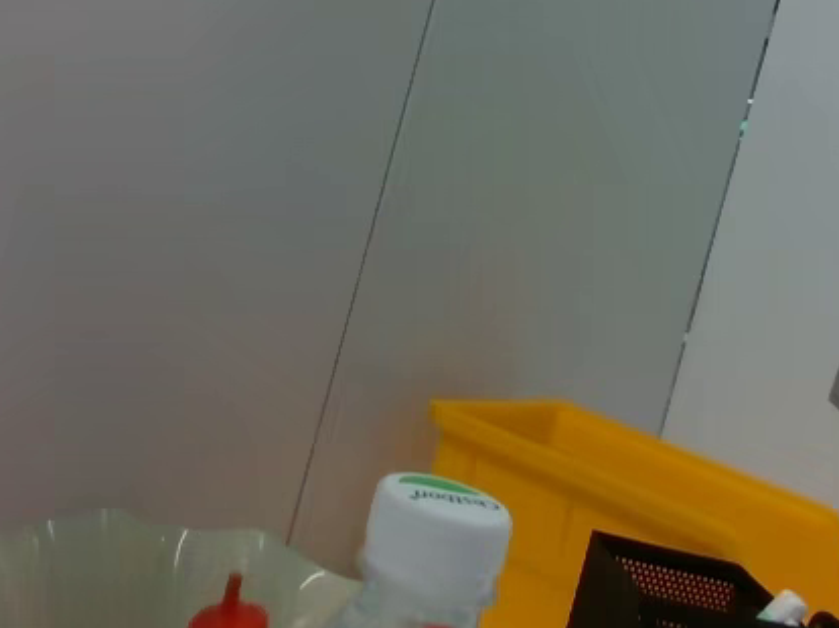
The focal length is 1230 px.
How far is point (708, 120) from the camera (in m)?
0.94
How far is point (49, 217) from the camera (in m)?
0.50
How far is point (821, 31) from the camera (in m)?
0.96
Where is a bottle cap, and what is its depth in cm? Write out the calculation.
Pixel: (436, 531)
Edges: (369, 523), (503, 557)
Span in pixels = √((503 - 369)² + (557 - 523)²) = 138 px
Actual span ≈ 3.0 cm
Distance from the camera = focal length × actual span / span in pixels = 1230 × 3.0 / 138 = 26.7 cm
